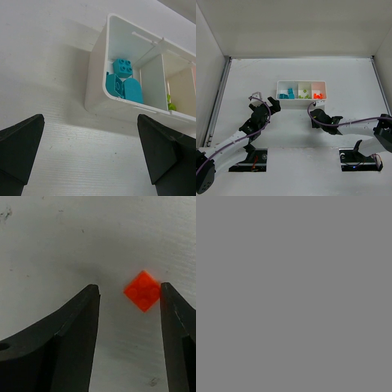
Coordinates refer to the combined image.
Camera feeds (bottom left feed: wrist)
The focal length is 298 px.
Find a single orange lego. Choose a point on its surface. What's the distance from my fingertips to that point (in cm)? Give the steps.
Where the fingertips would meet: at (129, 290), depth ~ 14.9 cm
Single orange lego: at (143, 291), depth ~ 15.5 cm
Forward = object depth - fingertip depth = 15.5 - 14.9 = 0.6 cm
Right of the fingertips ~ 0.7 cm
Down from the fingertips ~ 0.2 cm
Total distance = sqrt(forward**2 + right**2 + down**2) = sqrt(0.6**2 + 0.7**2 + 0.2**2) = 0.9 cm
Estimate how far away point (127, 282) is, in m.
0.157
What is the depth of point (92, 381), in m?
0.165
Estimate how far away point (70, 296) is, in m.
0.160
